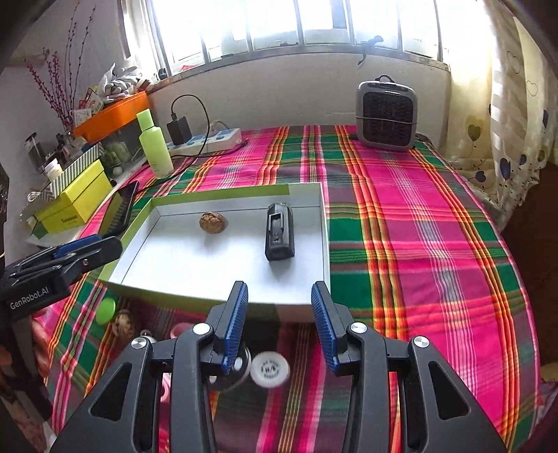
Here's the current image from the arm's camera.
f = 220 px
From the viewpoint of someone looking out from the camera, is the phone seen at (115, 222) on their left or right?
Left.
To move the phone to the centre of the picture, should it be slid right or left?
Right.
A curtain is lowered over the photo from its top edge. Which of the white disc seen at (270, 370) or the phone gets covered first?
The phone.
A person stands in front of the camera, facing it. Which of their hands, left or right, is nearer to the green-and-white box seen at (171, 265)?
Right.
